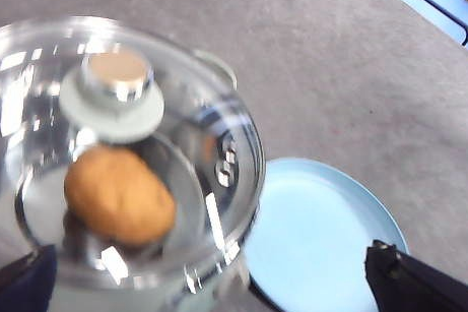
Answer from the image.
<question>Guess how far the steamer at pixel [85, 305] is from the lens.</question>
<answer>112mm</answer>
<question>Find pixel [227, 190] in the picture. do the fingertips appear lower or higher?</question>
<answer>lower</answer>
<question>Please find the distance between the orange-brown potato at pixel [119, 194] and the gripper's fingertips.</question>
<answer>229mm</answer>
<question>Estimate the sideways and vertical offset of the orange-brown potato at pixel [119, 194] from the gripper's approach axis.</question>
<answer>72mm left / 73mm down</answer>
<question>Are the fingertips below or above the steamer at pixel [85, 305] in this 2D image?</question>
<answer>above</answer>
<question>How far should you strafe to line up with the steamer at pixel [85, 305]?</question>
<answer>31mm left</answer>
